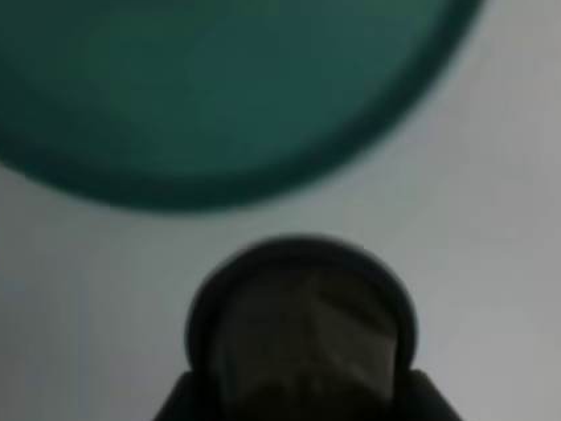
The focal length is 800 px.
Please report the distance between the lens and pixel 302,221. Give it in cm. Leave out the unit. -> 30.8
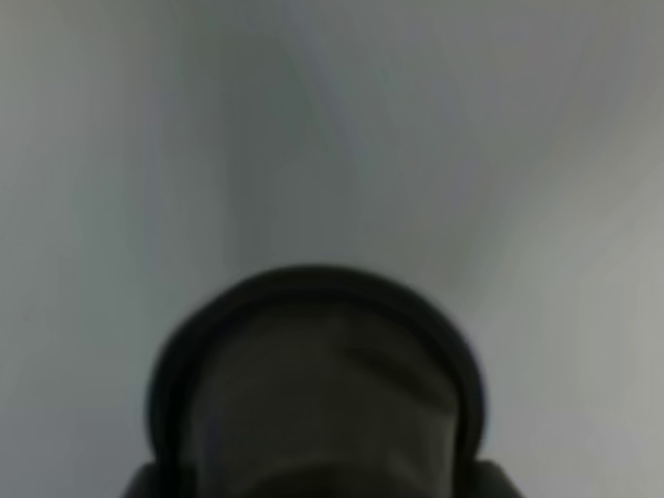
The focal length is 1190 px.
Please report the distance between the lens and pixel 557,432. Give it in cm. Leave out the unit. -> 16.4
